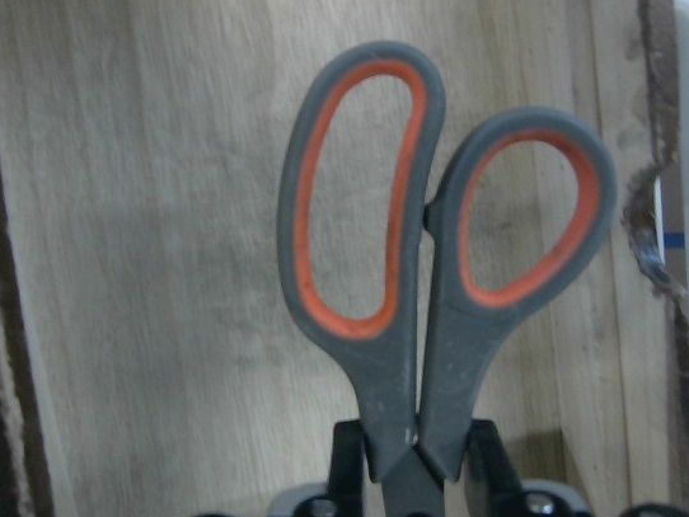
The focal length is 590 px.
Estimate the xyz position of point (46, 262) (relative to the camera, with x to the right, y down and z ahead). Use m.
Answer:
(-0.113, 0.001, 0.230)

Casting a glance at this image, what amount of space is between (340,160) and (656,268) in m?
0.12

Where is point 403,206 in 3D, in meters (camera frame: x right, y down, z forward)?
(0.014, -0.012, 0.139)

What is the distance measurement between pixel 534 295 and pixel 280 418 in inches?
5.65

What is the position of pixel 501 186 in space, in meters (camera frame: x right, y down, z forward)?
(0.066, -0.031, 0.246)

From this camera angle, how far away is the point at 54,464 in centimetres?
24.0

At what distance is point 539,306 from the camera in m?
0.14

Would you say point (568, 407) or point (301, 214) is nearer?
point (301, 214)

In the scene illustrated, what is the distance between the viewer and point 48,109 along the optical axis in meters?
0.22

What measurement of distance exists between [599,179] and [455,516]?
0.18 m

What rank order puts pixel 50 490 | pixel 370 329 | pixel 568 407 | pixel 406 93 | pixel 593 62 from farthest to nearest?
1. pixel 568 407
2. pixel 406 93
3. pixel 593 62
4. pixel 50 490
5. pixel 370 329

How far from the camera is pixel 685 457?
0.20 m

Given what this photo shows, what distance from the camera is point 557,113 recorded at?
0.14 meters

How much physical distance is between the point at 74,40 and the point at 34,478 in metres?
0.15

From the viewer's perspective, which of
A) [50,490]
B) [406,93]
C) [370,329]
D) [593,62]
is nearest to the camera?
[370,329]

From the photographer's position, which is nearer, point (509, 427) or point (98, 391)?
point (98, 391)

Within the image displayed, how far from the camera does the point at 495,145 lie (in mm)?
138

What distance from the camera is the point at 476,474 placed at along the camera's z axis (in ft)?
0.46

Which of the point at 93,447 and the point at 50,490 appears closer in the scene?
the point at 50,490

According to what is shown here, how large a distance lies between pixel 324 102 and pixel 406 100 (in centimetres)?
10.2

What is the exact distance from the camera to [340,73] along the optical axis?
0.457 feet

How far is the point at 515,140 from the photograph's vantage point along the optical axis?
139 millimetres
